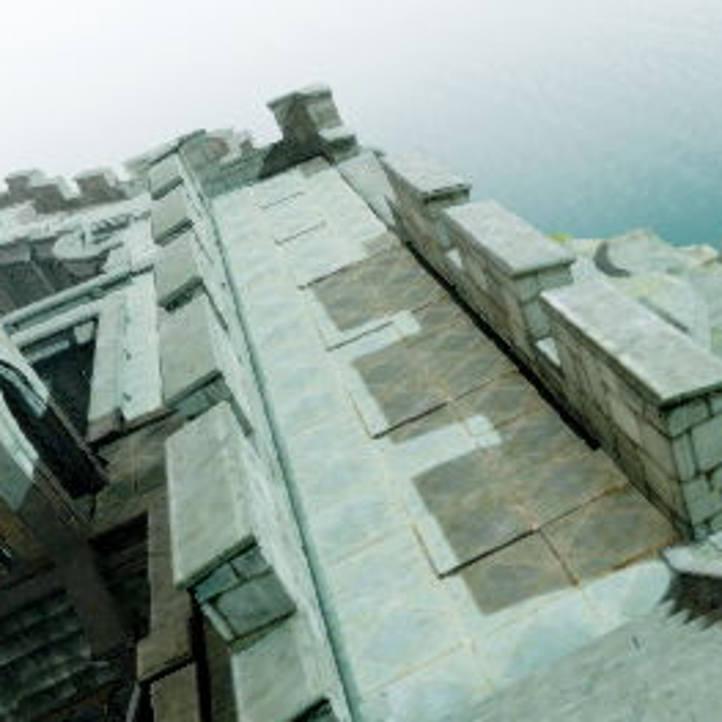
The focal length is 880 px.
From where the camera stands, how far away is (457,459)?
27.8 ft

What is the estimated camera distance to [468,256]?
32.6ft

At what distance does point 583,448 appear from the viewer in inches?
306

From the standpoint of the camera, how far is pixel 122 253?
3858 cm

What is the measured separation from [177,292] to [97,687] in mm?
10407

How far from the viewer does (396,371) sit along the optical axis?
416 inches

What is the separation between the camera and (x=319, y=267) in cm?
1463

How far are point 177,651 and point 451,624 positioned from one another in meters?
8.67

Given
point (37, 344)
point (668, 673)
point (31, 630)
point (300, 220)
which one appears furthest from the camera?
point (37, 344)

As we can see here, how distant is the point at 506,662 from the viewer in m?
5.99

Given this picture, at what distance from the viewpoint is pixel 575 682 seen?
508 centimetres

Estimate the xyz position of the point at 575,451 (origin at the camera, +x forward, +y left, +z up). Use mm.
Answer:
(7781, -1961, -824)

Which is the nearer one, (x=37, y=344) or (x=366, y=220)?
(x=366, y=220)

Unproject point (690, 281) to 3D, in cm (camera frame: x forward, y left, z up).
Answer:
(4113, -1596, 389)

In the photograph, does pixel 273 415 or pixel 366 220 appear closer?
pixel 273 415

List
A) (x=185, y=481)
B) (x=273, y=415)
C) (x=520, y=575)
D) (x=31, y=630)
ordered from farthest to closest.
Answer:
(x=31, y=630) > (x=273, y=415) > (x=185, y=481) > (x=520, y=575)

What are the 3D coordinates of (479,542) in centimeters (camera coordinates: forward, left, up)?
(723, -100, -153)

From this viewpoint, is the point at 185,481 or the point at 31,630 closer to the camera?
the point at 185,481

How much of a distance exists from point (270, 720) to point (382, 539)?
238 cm

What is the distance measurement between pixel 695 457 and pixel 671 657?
1836 millimetres

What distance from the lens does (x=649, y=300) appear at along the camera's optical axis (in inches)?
1492

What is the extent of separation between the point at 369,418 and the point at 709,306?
3546 cm

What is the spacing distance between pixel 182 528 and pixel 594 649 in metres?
3.14
